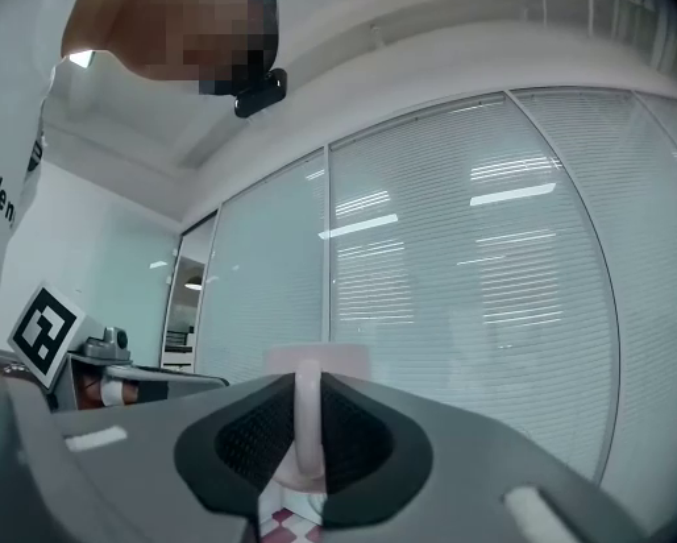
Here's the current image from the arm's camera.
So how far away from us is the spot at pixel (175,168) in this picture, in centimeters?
218.2 cm.
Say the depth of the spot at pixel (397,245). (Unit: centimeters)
88.8 cm.
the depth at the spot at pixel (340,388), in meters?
0.085 m.
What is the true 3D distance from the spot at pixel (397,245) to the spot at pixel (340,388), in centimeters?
86.2 cm.
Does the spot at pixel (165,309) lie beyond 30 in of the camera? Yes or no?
Yes.
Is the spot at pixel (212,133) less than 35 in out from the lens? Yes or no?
No.
